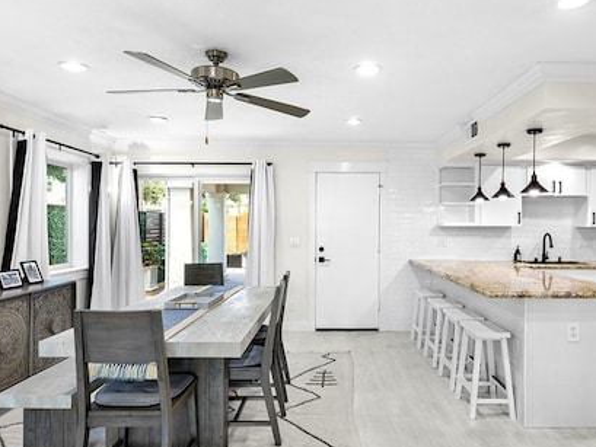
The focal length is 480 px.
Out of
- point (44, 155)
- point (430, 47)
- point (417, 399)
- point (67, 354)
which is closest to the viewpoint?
point (67, 354)

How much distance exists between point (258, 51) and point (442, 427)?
8.56ft

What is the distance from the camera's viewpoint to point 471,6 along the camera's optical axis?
7.53 feet

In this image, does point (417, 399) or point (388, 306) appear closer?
point (417, 399)

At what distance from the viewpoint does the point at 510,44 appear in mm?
2729

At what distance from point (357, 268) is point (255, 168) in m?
1.76

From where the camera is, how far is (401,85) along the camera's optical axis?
357cm

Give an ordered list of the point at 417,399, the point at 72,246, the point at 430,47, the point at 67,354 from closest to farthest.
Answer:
the point at 67,354, the point at 430,47, the point at 417,399, the point at 72,246

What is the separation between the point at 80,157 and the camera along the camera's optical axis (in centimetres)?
539

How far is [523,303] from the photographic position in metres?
2.99

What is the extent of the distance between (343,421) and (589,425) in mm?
1592

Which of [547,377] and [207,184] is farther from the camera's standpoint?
[207,184]

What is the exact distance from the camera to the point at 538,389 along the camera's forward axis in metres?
2.94

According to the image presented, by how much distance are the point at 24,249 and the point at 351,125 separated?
3213mm

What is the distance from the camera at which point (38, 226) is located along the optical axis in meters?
4.34

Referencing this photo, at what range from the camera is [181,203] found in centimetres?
624

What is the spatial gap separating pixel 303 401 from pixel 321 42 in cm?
244

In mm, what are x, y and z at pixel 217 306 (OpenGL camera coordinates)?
(-530, -562, -3244)

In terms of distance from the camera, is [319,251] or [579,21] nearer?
[579,21]

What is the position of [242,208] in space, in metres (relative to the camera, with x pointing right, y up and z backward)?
(-0.70, 0.18, -6.28)

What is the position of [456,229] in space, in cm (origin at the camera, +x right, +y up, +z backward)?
(202, -8, -592)

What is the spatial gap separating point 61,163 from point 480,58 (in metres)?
4.33

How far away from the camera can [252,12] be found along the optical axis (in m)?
2.47
